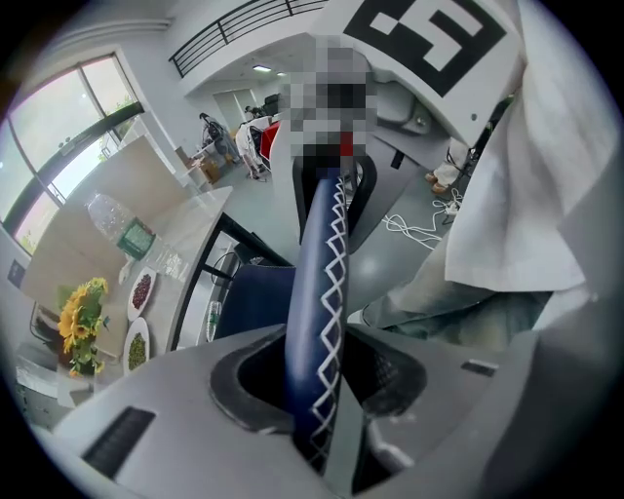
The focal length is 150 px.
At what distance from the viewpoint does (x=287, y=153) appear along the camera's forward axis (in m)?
0.105

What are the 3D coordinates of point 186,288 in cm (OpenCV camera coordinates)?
(-21.5, 6.5, 19.8)

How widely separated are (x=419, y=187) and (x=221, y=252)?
205.5 centimetres

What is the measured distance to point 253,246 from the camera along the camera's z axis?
1.593 ft

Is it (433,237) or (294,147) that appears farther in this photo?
(433,237)

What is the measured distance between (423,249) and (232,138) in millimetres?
4391

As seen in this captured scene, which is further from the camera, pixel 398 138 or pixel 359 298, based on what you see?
pixel 359 298

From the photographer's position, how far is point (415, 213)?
41.18 inches

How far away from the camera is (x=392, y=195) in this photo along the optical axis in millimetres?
107

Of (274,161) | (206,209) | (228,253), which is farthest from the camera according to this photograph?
(228,253)

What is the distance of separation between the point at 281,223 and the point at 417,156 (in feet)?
4.403

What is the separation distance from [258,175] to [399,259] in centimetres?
229.3

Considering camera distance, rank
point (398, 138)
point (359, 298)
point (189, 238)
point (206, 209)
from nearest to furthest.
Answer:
point (398, 138)
point (189, 238)
point (206, 209)
point (359, 298)

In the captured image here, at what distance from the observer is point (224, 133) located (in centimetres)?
254.6

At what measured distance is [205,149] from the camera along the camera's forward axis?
2.659m

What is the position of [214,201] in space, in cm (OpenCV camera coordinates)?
(-27.0, -13.2, 33.9)

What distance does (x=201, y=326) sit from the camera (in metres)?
0.828

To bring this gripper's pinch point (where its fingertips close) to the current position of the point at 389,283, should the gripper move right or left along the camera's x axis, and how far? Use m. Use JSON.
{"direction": "right", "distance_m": 0.450}

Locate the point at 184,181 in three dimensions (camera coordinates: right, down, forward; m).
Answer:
(-2.122, -1.122, 1.812)

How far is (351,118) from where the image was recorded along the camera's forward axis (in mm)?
85

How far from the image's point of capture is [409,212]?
3.506 feet

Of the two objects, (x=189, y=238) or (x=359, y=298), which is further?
(x=359, y=298)

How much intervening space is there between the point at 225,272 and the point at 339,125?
128.0 centimetres

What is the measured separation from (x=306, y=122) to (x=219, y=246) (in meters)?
1.554

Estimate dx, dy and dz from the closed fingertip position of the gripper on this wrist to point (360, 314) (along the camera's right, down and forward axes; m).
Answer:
(0.242, 0.300, 0.647)

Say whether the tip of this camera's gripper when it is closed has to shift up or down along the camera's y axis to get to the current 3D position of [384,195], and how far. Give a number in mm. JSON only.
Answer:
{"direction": "up", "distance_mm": 98}

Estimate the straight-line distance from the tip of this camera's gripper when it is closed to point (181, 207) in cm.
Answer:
62.0
